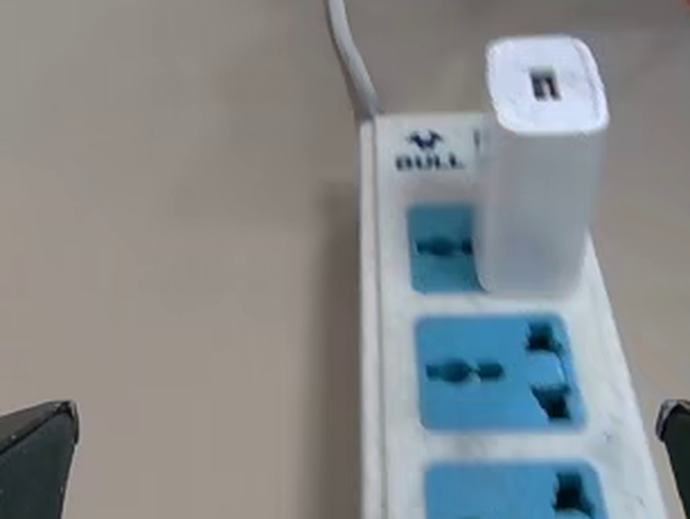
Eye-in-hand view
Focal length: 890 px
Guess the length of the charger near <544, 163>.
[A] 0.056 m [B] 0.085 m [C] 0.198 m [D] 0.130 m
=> [A]
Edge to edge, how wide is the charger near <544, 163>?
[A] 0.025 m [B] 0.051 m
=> [A]
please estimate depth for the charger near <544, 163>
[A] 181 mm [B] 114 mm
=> [A]
